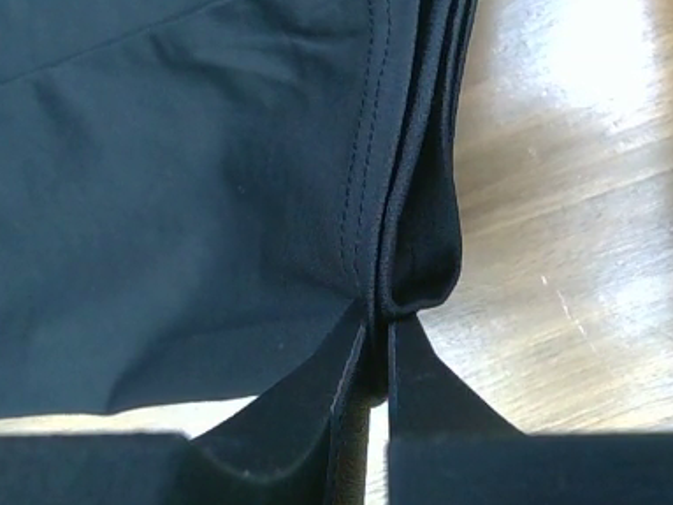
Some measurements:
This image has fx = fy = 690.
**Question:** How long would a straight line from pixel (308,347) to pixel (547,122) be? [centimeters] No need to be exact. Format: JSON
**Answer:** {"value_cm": 11}

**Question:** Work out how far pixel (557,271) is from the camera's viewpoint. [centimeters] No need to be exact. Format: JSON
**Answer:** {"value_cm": 21}

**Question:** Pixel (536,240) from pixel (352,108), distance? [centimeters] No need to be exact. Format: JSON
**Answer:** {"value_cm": 7}

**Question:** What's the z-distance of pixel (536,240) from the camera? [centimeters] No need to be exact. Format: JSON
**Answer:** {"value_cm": 21}

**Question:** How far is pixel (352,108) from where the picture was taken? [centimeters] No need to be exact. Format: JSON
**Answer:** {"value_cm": 21}

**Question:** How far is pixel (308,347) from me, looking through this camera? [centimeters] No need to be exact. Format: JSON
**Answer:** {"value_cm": 23}

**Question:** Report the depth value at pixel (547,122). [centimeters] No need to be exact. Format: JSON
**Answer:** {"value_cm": 20}

